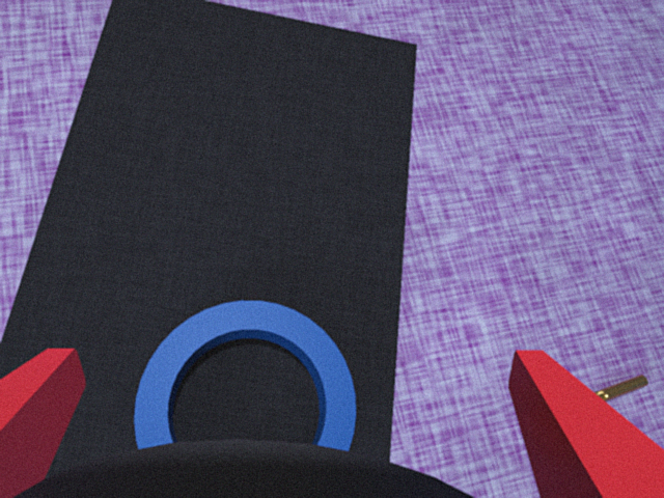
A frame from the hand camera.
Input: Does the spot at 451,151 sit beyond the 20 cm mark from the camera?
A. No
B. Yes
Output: B
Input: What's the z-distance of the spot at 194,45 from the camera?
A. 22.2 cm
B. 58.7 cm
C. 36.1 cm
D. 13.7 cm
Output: C
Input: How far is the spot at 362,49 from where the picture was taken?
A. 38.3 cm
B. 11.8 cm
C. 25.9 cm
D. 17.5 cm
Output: A
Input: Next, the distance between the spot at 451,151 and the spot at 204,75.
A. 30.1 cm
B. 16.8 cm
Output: B
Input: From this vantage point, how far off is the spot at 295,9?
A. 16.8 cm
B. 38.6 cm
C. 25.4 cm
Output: B
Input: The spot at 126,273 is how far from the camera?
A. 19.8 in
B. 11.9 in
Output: B
